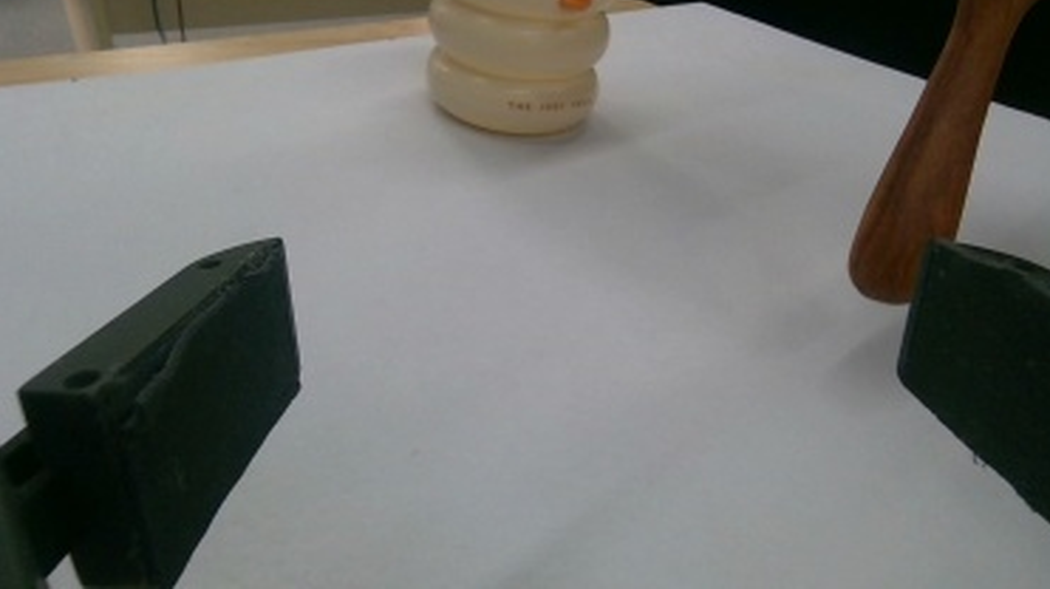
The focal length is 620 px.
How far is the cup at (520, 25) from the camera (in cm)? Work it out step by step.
Real span: about 9.7 cm
Edge pixels: (428, 22), (606, 29)
Span in pixels = sqrt((606 - 428)^2 + (29 - 22)^2) = 178 px
Distance = focal length * real span / span in pixels = 620 * 9.7 / 178 = 33.8 cm
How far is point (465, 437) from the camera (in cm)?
18.4
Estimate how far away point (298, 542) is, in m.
0.152
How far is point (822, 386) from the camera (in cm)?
22.1
